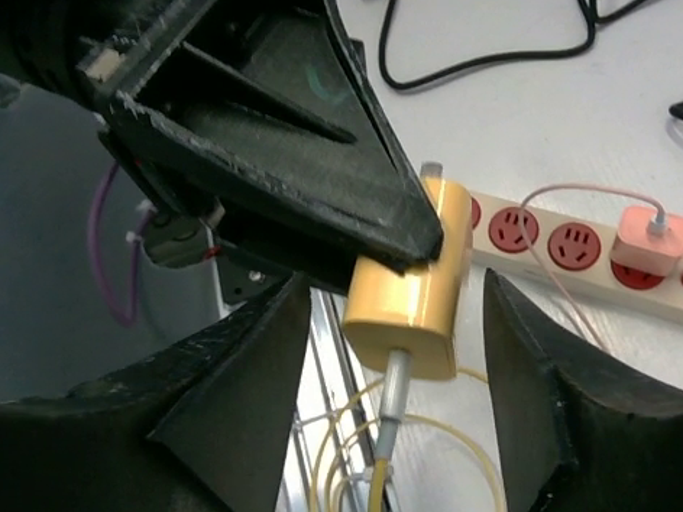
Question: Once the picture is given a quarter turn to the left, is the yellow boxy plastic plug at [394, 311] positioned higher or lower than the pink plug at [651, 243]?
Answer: lower

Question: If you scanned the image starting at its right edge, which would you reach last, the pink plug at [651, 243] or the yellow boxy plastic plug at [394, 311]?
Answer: the yellow boxy plastic plug

